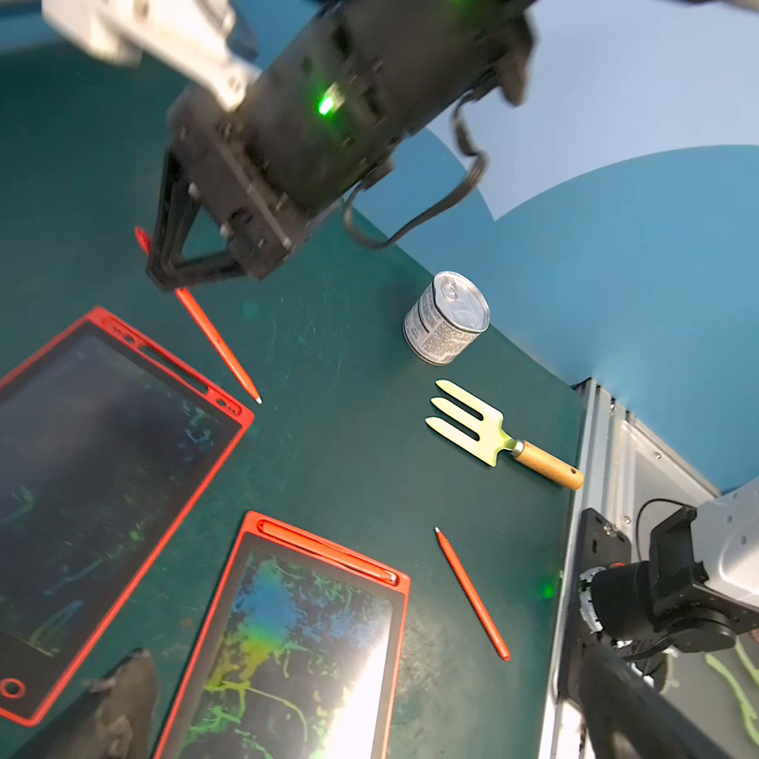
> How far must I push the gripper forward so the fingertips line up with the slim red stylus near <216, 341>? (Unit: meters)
0.278 meters
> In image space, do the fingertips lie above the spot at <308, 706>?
yes
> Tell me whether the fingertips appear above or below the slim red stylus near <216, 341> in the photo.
below
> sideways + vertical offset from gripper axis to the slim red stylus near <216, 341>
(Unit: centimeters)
12.7 centimeters left; 2.5 centimeters down
